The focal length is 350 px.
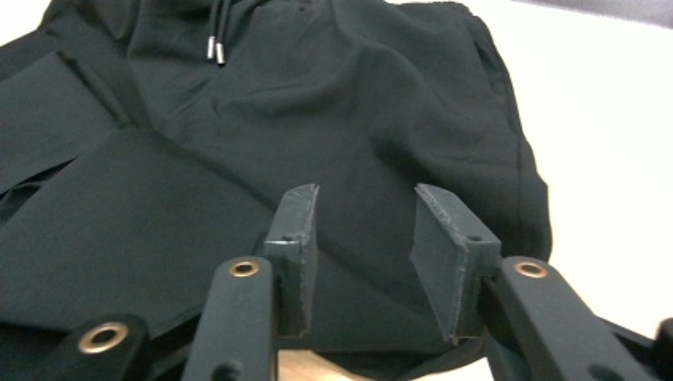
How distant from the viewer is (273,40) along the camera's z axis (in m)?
0.277

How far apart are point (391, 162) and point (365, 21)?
112mm

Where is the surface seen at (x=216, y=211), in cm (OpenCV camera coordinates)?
(-6.7, 1.2, 19.2)

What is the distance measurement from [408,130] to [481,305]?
0.462ft

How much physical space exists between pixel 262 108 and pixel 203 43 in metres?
0.095

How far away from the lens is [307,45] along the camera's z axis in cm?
26.1

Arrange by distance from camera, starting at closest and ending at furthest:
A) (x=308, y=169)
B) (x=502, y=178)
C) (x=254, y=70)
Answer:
(x=502, y=178), (x=308, y=169), (x=254, y=70)

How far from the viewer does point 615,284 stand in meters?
0.173

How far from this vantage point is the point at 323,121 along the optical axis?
0.776 feet

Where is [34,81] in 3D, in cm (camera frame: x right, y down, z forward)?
(-19.9, -7.2, 22.7)

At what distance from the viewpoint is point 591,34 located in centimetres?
27.8

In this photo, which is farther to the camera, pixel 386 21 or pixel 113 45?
pixel 113 45

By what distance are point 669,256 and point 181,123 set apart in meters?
0.303

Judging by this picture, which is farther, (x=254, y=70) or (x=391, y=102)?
(x=254, y=70)

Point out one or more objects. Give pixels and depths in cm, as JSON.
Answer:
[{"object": "drawstring", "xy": [215, 48], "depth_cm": 28.7}]

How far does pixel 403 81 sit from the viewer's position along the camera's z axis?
0.213 metres

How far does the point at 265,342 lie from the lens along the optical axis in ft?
0.171

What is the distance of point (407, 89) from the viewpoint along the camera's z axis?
0.690ft
